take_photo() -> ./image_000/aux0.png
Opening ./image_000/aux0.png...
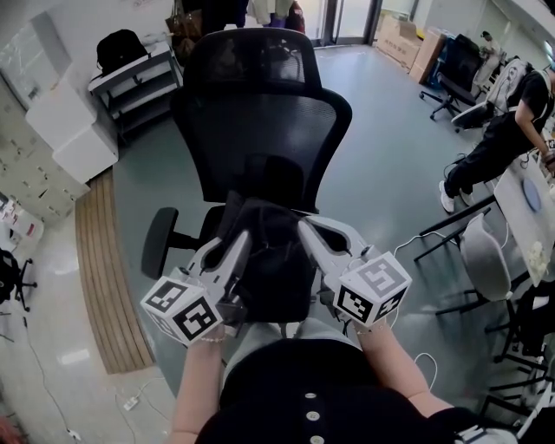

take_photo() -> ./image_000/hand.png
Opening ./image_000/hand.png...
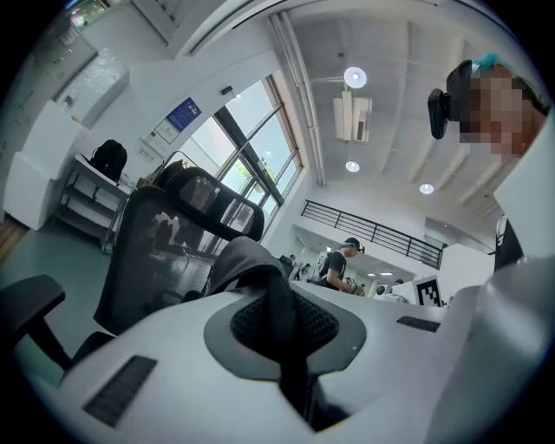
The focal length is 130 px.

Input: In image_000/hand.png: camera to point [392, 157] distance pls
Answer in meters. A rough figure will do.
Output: 3.6 m
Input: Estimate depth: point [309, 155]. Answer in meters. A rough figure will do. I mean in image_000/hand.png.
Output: 4.7 m
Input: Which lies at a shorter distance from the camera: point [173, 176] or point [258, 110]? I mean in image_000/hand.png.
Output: point [173, 176]
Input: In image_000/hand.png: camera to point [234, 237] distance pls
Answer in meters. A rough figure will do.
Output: 0.5 m
